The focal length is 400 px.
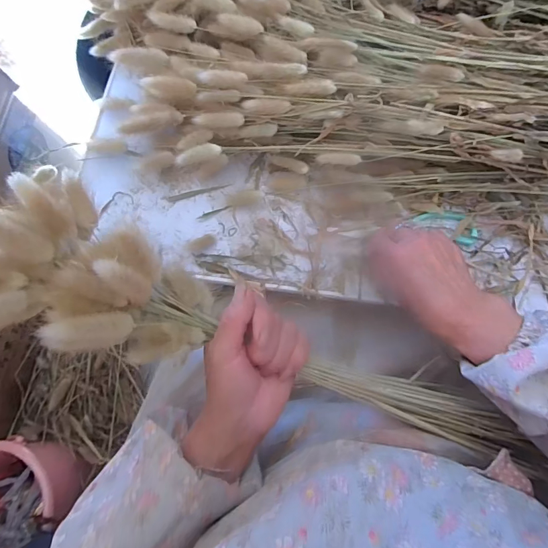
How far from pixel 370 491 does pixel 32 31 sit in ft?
5.30

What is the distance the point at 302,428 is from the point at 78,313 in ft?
0.72

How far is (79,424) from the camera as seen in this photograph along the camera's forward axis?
0.84 metres

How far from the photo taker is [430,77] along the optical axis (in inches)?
14.35

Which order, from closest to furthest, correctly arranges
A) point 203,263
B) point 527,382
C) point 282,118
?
point 527,382 < point 282,118 < point 203,263

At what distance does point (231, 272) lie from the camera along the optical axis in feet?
1.47

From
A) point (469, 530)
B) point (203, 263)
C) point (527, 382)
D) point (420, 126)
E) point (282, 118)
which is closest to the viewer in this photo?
point (469, 530)

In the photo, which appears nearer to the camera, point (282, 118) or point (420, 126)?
point (420, 126)

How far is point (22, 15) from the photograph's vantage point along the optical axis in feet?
4.15

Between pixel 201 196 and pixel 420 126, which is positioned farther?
pixel 201 196

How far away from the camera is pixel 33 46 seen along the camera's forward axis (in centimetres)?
126.0

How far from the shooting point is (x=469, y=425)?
1.203 feet

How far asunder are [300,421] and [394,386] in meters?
0.10

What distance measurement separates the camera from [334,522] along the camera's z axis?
267 mm

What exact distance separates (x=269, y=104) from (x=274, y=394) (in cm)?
27.1

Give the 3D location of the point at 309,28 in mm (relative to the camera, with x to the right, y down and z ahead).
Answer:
(36, -253, 380)

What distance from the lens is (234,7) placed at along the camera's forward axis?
1.368 ft

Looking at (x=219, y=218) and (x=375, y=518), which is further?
(x=219, y=218)

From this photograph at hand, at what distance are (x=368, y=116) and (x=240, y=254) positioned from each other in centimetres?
20.3

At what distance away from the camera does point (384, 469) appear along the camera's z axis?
0.993ft

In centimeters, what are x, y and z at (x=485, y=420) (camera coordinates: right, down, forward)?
(19.0, 12.8, 37.3)

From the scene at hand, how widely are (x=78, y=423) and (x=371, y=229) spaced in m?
0.69

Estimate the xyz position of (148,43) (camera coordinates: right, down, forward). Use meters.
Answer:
(-0.150, -0.277, 0.457)
